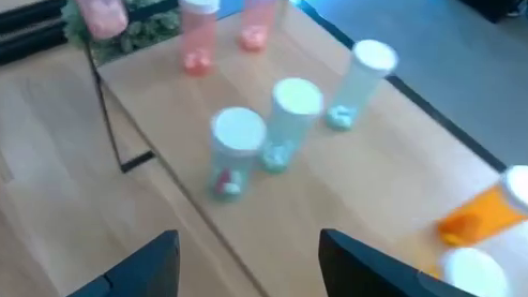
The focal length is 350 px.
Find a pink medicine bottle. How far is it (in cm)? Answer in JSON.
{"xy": [259, 6], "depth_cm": 26.1}
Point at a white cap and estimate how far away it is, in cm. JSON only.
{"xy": [238, 124], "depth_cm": 17.2}
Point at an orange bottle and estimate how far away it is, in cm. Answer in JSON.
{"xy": [521, 198], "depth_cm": 16.7}
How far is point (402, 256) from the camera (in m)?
0.21
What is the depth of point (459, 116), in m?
1.69
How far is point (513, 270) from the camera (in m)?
0.22
